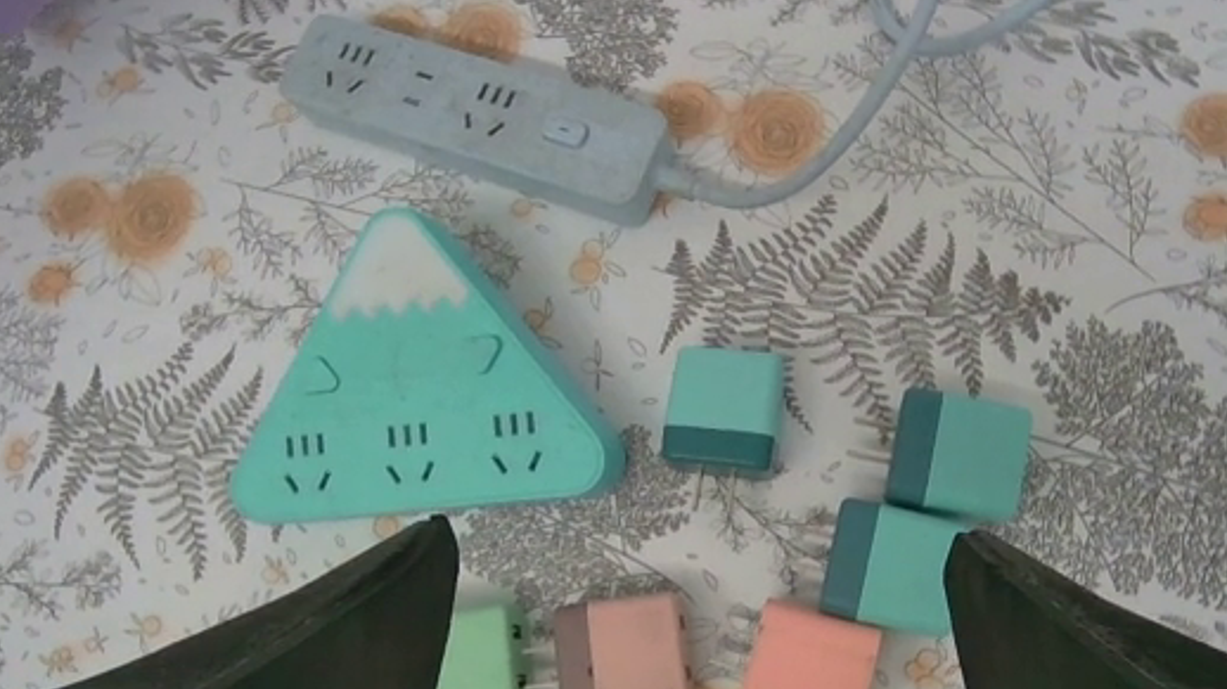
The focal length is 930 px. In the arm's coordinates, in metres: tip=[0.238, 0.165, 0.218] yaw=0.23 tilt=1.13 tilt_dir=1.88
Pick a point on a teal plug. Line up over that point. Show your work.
Teal plug: pixel (887, 559)
Spot straight below the gripper: (791, 613)
Gap right in the picture ≈ 0.033 m
Gap up in the picture ≈ 0.018 m
Picture right, in the arm's axes = (cos(yaw), sin(yaw)) = (cos(0.23), sin(0.23)) = (0.974, 0.228)
Picture up, in the arm's axes = (-sin(yaw), cos(yaw)) = (-0.228, 0.974)
Move = gap right * picture right + gap up * picture up = 0.033 * (0.974, 0.228) + 0.018 * (-0.228, 0.974) = (0.028, 0.025) m
Goal = tip + move = (0.238, 0.165) + (0.028, 0.025) = (0.266, 0.190) m
Length of the move = sqrt(0.028^2 + 0.025^2) = 0.038 m
Lined up before the move (within 0.02 m)? 0.038 >= 0.02, so no
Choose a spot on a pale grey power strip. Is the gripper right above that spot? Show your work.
Pale grey power strip: pixel (512, 124)
Spot straight below the gripper: (791, 613)
Gap right in the picture ≈ -0.109 m
Gap up in the picture ≈ 0.196 m
Picture right, in the arm's axes = (cos(yaw), sin(yaw)) = (cos(0.23), sin(0.23)) = (0.974, 0.228)
Picture up, in the arm's axes = (-sin(yaw), cos(yaw)) = (-0.228, 0.974)
Move = gap right * picture right + gap up * picture up = -0.109 * (0.974, 0.228) + 0.196 * (-0.228, 0.974) = (-0.151, 0.166) m
Goal = tip + move = (0.238, 0.165) + (-0.151, 0.166) = (0.087, 0.331) m
Length of the move = sqrt((-0.151)^2 + 0.166^2) = 0.224 m
Lined up (within 0.02 m)? 0.224 >= 0.02, so no
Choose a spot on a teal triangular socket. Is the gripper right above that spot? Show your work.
Teal triangular socket: pixel (418, 401)
Spot straight below the gripper: (791, 613)
Gap right in the picture ≈ -0.138 m
Gap up in the picture ≈ 0.078 m
Picture right, in the arm's axes = (cos(yaw), sin(yaw)) = (cos(0.23), sin(0.23)) = (0.974, 0.228)
Picture up, in the arm's axes = (-sin(yaw), cos(yaw)) = (-0.228, 0.974)
Move = gap right * picture right + gap up * picture up = -0.138 * (0.974, 0.228) + 0.078 * (-0.228, 0.974) = (-0.152, 0.045) m
Goal = tip + move = (0.238, 0.165) + (-0.152, 0.045) = (0.086, 0.210) m
Length of the move = sqrt((-0.152)^2 + 0.045^2) = 0.159 m
Lined up (within 0.02 m)? 0.159 >= 0.02, so no
